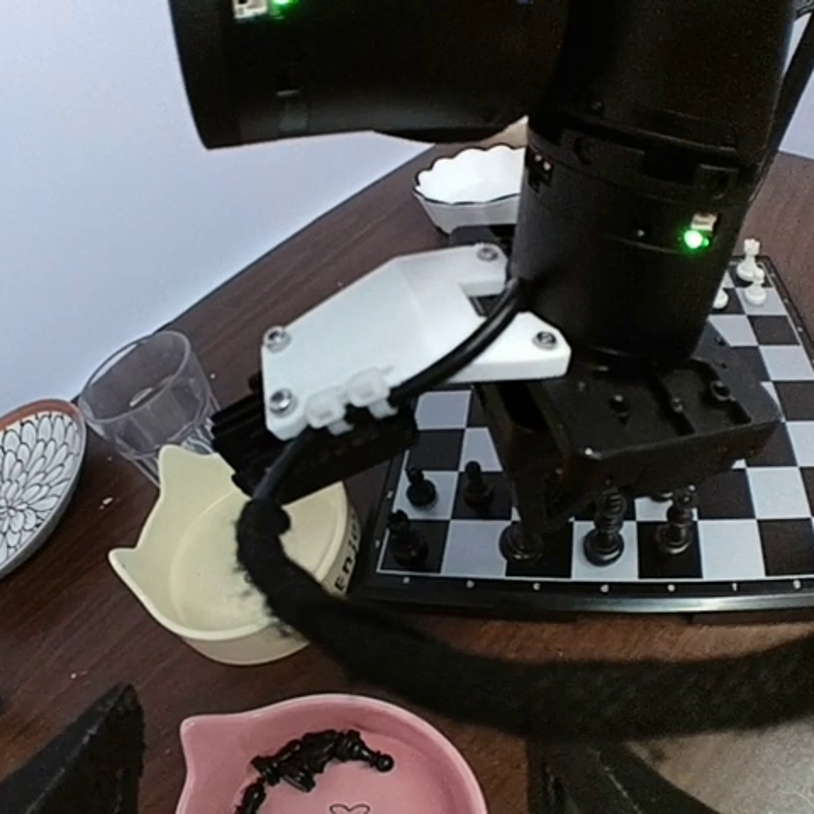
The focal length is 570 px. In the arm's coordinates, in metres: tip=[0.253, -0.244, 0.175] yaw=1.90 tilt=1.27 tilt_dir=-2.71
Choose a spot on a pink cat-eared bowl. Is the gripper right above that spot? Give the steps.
Pink cat-eared bowl: pixel (429, 780)
Going straight down, the gripper lands: below the image
Error right in the image ~ -0.008 m
Error up in the image ~ 0.017 m
Image right, in the arm's axes = (cos(yaw), sin(yaw)) = (cos(1.90), sin(1.90)) = (-0.323, 0.946)
Image up, in the arm's axes = (-sin(yaw), cos(yaw)) = (-0.946, -0.323)
Move = error right * image right + error up * image up = -0.008 * (-0.323, 0.946) + 0.017 * (-0.946, -0.323) = (-0.013, -0.013) m
Goal = tip + move = (0.253, -0.244) + (-0.013, -0.013) = (0.240, -0.257) m
Distance to move = sqrt((-0.013)**2 + (-0.013)**2) = 0.018 m
Lined up (within 0.02 m)? 0.018 < 0.02, so yes
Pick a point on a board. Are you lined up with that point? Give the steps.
Board: pixel (769, 512)
Going straight down, the gripper lands: below the image
Error right in the image ~ 0.175 m
Error up in the image ~ 0.103 m
Image right, in the arm's axes = (cos(yaw), sin(yaw)) = (cos(1.90), sin(1.90)) = (-0.323, 0.946)
Image up, in the arm's axes = (-sin(yaw), cos(yaw)) = (-0.946, -0.323)
Move = error right * image right + error up * image up = 0.175 * (-0.323, 0.946) + 0.103 * (-0.946, -0.323) = (-0.154, 0.132) m
Goal = tip + move = (0.253, -0.244) + (-0.154, 0.132) = (0.099, -0.112) m
Distance to move = sqrt((-0.154)**2 + 0.132**2) = 0.203 m
Lined up (within 0.02 m)? 0.203 >= 0.02, so no
